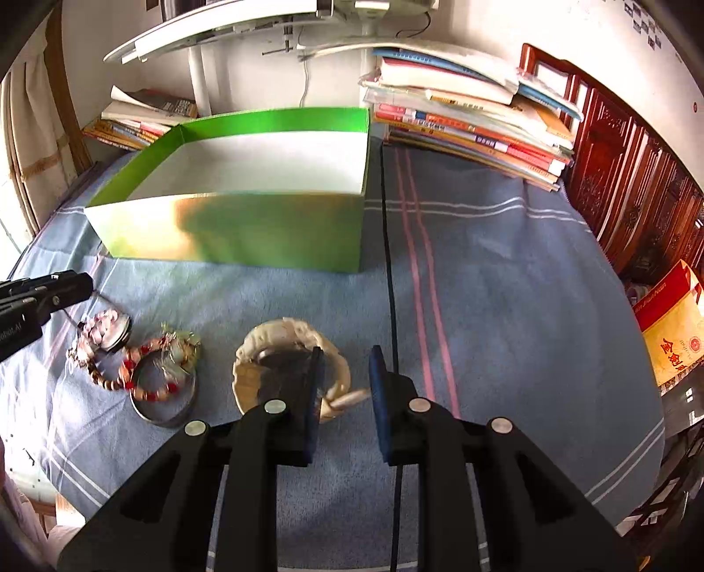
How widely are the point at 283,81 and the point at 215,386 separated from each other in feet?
1.90

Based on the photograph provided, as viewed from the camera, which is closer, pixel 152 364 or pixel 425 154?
pixel 152 364

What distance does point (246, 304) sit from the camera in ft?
0.63

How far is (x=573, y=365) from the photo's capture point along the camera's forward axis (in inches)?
6.19

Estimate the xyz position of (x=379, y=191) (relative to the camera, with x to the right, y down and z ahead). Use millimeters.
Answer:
(34, -104, 283)

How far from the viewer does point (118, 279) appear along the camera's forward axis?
201 mm

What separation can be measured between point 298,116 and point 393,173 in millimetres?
138

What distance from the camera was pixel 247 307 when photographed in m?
0.19

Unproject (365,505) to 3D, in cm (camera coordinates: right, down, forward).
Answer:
(1.0, 11.9, 11.2)

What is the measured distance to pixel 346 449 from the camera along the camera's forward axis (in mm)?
132

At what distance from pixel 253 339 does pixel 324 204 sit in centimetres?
8.9

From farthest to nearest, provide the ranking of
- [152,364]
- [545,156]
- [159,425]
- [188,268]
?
[545,156] > [188,268] > [152,364] > [159,425]

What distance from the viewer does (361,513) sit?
10.9 cm

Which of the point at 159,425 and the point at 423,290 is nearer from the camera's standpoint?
the point at 159,425

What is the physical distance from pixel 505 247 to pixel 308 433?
0.804 ft

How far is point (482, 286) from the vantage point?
20.5 cm

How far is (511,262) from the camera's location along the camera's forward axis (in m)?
0.22
